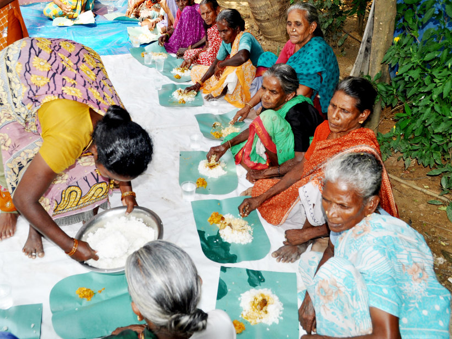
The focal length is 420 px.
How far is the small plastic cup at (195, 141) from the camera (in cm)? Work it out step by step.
Opposite edges: (195, 133), (195, 150)
Real span ~ 10.1 cm
Span in the image = 150 - 133 = 17 px
Distance = focal length * real span / span in the image = 420 * 10.1 / 17 = 249.5 cm
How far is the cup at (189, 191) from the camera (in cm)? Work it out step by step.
Opposite edges: (188, 180), (188, 201)
Real span ~ 10.6 cm
Span in the image = 201 - 180 = 21 px
Distance = focal length * real span / span in the image = 420 * 10.6 / 21 = 212.0 cm
